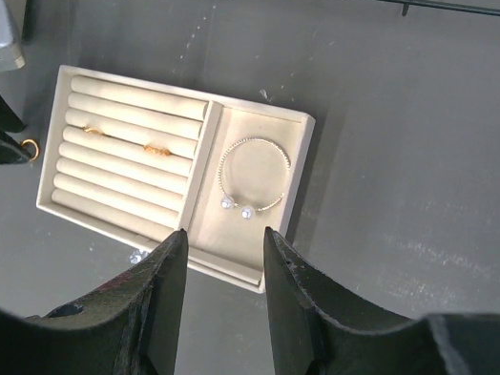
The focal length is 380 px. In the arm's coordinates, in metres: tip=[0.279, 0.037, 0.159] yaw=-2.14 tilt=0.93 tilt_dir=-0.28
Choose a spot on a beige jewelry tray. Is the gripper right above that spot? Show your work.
Beige jewelry tray: at (225, 241)
Spot straight below the gripper: (293, 216)
Gap right in the picture ≈ -0.056 m
Gap up in the picture ≈ -0.023 m
Picture right, in the arm's axes = (cos(yaw), sin(yaw)) = (cos(-2.14), sin(-2.14)) = (-0.539, -0.842)
Picture up, in the arm's axes = (-sin(yaw), cos(yaw)) = (0.842, -0.539)
Move = gap right × picture right + gap up × picture up = -0.056 × (-0.539, -0.842) + (-0.023) × (0.842, -0.539) = (0.011, 0.060) m
Goal = tip + move = (0.279, 0.037) + (0.011, 0.060) = (0.290, 0.097) m
Length of the move = √(0.011² + 0.060²) = 0.061 m
Lined up (within 0.02 m)? 0.061 ≥ 0.02, so no
